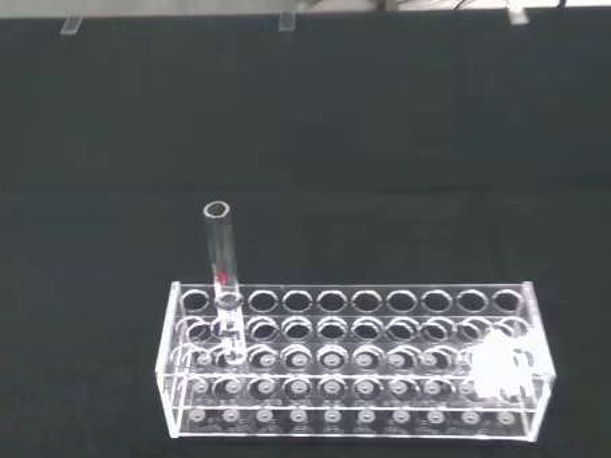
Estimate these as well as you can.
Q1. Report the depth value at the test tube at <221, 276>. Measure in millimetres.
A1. approx. 539 mm

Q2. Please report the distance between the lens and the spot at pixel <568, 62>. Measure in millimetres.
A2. approx. 908 mm

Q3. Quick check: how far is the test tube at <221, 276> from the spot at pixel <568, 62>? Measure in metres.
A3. approx. 0.546 m

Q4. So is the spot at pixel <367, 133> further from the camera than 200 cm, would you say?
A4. no

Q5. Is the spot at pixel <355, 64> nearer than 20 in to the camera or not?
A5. no

